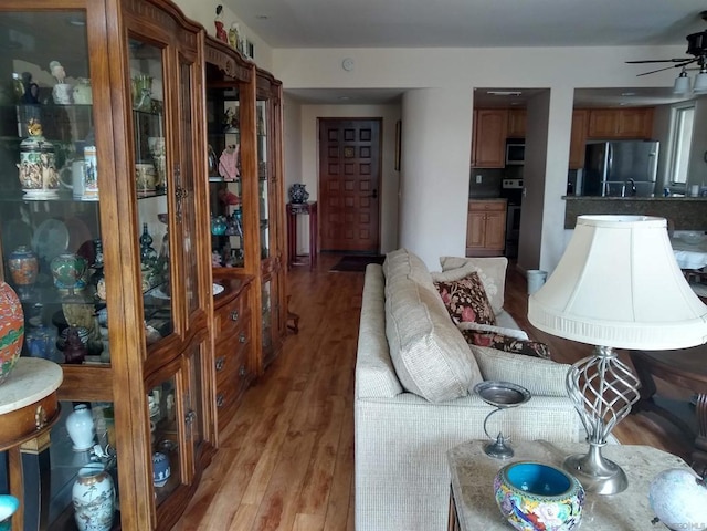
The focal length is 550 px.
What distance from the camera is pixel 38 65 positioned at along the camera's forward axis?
1795mm

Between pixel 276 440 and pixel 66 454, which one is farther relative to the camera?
pixel 276 440

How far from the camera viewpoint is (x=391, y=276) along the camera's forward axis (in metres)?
2.79

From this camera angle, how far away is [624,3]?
4.05 metres

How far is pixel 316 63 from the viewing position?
5883 millimetres

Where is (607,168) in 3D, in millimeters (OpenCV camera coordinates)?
(3600, -1372, 7758)

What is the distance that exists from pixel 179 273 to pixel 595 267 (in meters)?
1.47

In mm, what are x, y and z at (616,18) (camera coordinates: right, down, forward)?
(2145, -2010, 4449)

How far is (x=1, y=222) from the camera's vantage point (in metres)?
1.80

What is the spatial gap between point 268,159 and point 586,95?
480 cm

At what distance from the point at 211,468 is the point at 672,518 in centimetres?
202

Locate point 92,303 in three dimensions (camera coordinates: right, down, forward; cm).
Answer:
(-88, 13, 184)

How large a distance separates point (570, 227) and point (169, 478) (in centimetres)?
515

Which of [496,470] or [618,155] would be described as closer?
[496,470]

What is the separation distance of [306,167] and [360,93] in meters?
2.00

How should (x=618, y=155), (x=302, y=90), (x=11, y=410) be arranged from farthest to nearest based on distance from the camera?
1. (x=618, y=155)
2. (x=302, y=90)
3. (x=11, y=410)

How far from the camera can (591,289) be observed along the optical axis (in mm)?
1242

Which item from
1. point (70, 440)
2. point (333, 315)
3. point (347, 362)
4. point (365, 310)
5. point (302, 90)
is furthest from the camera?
point (302, 90)

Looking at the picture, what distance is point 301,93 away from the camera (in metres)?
6.58

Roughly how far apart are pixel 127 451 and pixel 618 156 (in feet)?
25.5

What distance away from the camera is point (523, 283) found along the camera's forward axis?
6410mm

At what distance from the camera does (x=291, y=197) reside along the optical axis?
746 centimetres

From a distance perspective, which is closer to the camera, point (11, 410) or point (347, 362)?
point (11, 410)
